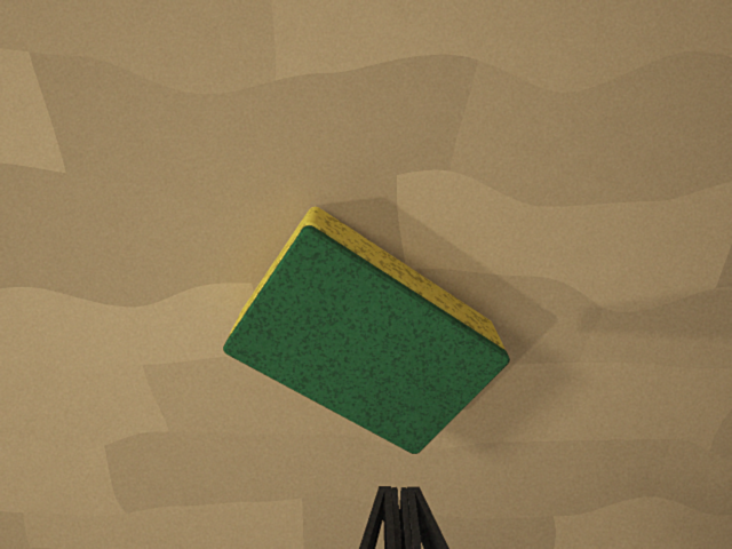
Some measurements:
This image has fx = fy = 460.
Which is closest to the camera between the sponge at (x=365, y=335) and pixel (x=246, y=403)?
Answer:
the sponge at (x=365, y=335)
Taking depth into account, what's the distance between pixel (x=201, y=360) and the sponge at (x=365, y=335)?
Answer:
8.8 centimeters
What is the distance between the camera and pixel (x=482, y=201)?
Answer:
18.5 centimeters
